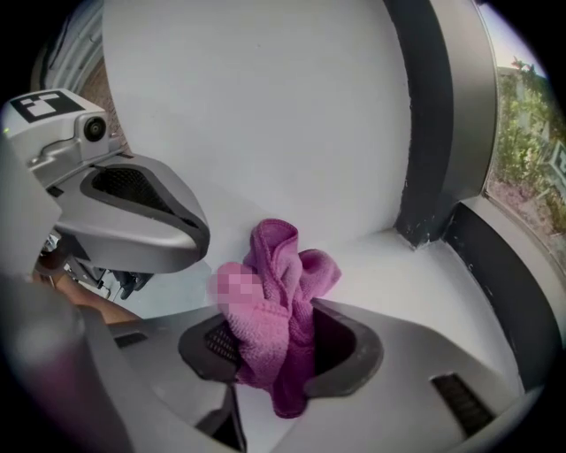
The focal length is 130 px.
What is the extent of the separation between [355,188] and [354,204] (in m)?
0.018

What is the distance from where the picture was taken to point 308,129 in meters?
0.085

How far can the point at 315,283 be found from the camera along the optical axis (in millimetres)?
97

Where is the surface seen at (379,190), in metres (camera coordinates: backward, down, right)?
(-0.113, -0.039, 0.097)

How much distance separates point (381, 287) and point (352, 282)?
2.8 cm

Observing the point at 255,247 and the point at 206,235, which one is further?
the point at 255,247

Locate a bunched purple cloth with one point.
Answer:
[280, 282]

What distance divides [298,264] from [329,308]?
37 mm

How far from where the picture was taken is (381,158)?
3.73 inches

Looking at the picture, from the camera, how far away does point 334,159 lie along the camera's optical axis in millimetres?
98

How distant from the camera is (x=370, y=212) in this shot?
129mm

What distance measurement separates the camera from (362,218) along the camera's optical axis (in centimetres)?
13.3

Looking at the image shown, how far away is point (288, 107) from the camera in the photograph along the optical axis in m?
0.075

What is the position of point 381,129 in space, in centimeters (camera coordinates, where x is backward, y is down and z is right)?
(-8.0, -8.3, 8.2)

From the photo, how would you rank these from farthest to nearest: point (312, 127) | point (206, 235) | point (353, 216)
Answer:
point (353, 216) > point (312, 127) > point (206, 235)

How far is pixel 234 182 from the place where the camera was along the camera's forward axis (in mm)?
109

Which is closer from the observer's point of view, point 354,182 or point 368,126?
point 368,126

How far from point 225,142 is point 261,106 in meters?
0.038
